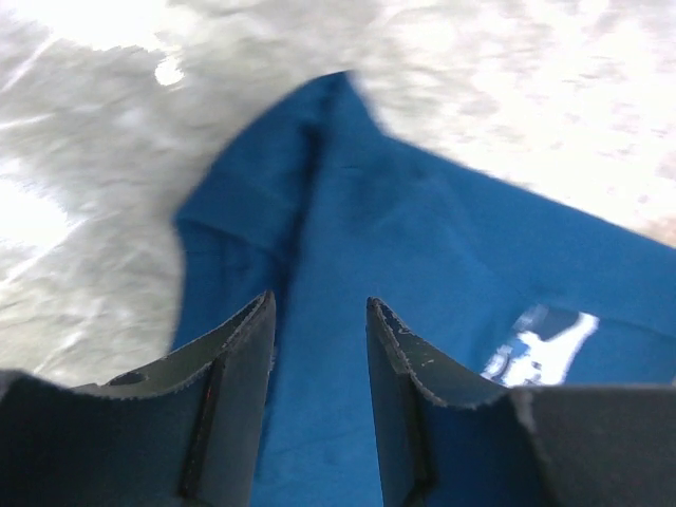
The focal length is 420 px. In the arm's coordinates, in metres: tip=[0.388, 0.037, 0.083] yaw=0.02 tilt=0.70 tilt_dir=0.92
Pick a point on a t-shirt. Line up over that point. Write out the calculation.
T-shirt: at (320, 210)
Spot straight below the gripper: (267, 254)
Offset right in the image ~ 0.023 m
Offset up in the image ~ 0.022 m
Image right, in the arm's axes = (cos(yaw), sin(yaw)) = (cos(0.02), sin(0.02)) = (1.000, 0.020)
Image up, in the arm's axes = (-sin(yaw), cos(yaw)) = (-0.020, 1.000)
Move = offset right * image right + offset up * image up = 0.023 * (1.000, 0.020) + 0.022 * (-0.020, 1.000) = (0.023, 0.022) m
Goal = tip + move = (0.388, 0.037) + (0.023, 0.022) = (0.411, 0.059) m
Length of the move = sqrt(0.023**2 + 0.022**2) = 0.032 m
Lined up to begin with (within 0.02 m)? 0.032 >= 0.02, so no
